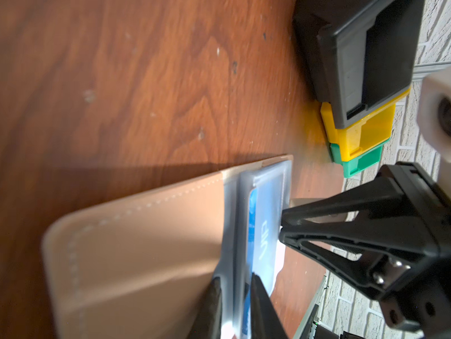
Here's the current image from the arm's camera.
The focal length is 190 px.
Input: Along the gripper's pointing direction, how far is the fingertip plane from the yellow bin located at x=357, y=138?
Output: About 17.7 cm along the axis.
Input: what sideways move puts the gripper in line with the yellow bin located at x=357, y=138?
Output: Close to 15.7 cm right.
Input: Gripper vs the yellow bin located at x=357, y=138 in the camera picture: move up or move down to point straight at it?
Output: Needs to go up.
